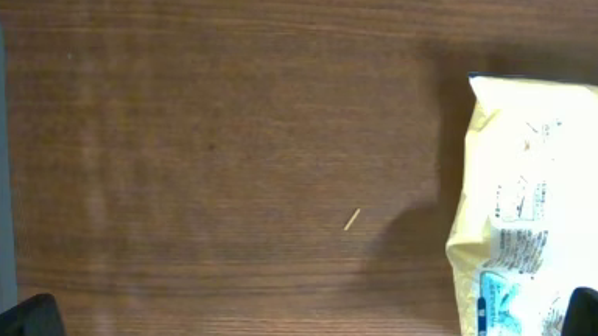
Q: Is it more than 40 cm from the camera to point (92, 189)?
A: No
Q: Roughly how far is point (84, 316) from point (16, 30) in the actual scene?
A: Straight line: 18.4 cm.
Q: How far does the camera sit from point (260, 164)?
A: Roughly 31.8 cm from the viewpoint.
